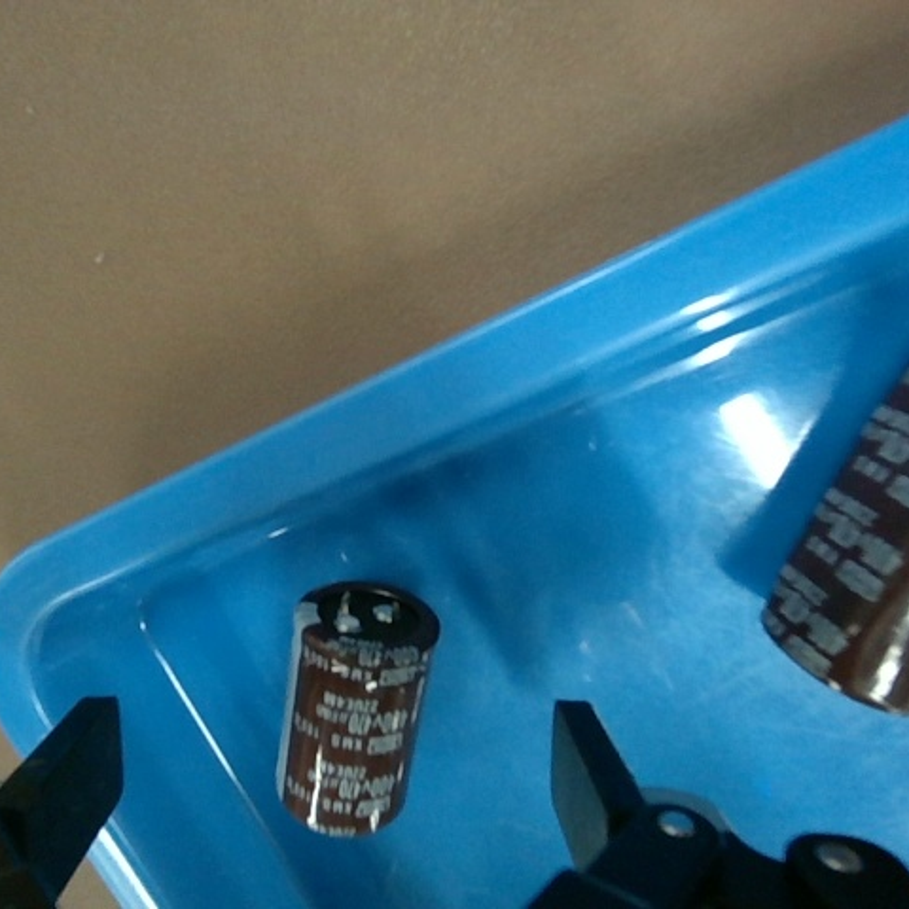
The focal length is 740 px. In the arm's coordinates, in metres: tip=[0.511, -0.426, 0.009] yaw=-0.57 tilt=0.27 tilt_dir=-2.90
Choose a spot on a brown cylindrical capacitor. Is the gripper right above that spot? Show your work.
Brown cylindrical capacitor: pixel (362, 635)
Spot straight below the gripper: (336, 740)
Gap right in the picture ~ 0.009 m
Gap up in the picture ~ 0.033 m
Picture right, in the arm's axes = (cos(yaw), sin(yaw)) = (cos(-0.57), sin(-0.57)) = (0.842, -0.540)
Picture up, in the arm's axes = (-sin(yaw), cos(yaw)) = (0.540, 0.842)
Move = gap right * picture right + gap up * picture up = 0.009 * (0.842, -0.540) + 0.033 * (0.540, 0.842) = (0.025, 0.023) m
Goal = tip + move = (0.511, -0.426) + (0.025, 0.023) = (0.536, -0.403) m
Distance to move = sqrt(0.025**2 + 0.023**2) = 0.034 m
Lined up (within 0.02 m)? 0.034 >= 0.02, so no
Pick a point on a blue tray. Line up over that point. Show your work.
Blue tray: pixel (593, 474)
Spot straight below the gripper: (336, 740)
Gap right in the picture ~ 0.053 m
Gap up in the picture ~ 0.062 m
Picture right, in the arm's axes = (cos(yaw), sin(yaw)) = (cos(-0.57), sin(-0.57)) = (0.842, -0.540)
Picture up, in the arm's axes = (-sin(yaw), cos(yaw)) = (0.540, 0.842)
Move = gap right * picture right + gap up * picture up = 0.053 * (0.842, -0.540) + 0.062 * (0.540, 0.842) = (0.078, 0.024) m
Goal = tip + move = (0.511, -0.426) + (0.078, 0.024) = (0.589, -0.402) m
Distance to move = sqrt(0.078**2 + 0.024**2) = 0.082 m
Lined up before the move (within 0.02 m)? 0.082 >= 0.02, so no
